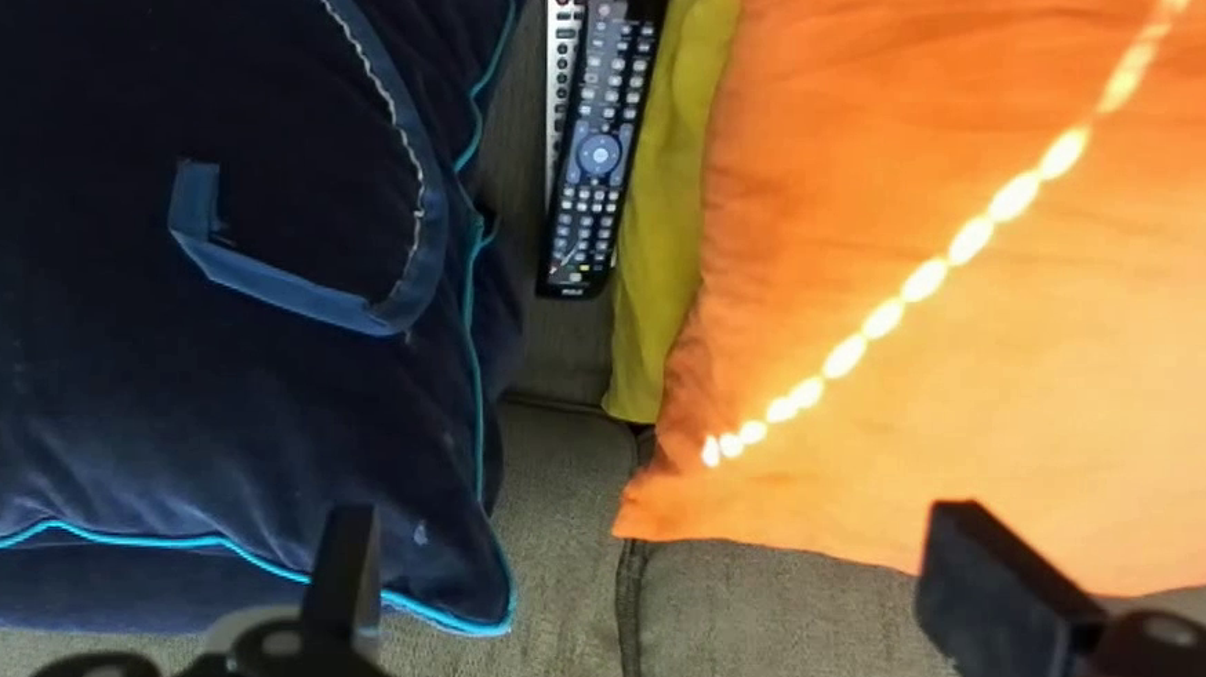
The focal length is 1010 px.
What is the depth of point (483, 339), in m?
0.620
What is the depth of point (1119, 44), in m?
0.412
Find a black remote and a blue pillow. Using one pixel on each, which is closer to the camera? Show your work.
Black remote: pixel (627, 4), depth ~ 59.0 cm
Blue pillow: pixel (50, 305), depth ~ 38.5 cm
Comparison: 38.5 < 59.0
Closer to the camera: blue pillow
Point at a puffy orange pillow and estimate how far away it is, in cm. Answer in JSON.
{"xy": [1013, 321], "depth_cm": 46.8}
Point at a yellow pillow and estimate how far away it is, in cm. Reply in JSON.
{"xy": [663, 218], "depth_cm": 63.8}
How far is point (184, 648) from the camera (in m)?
0.612
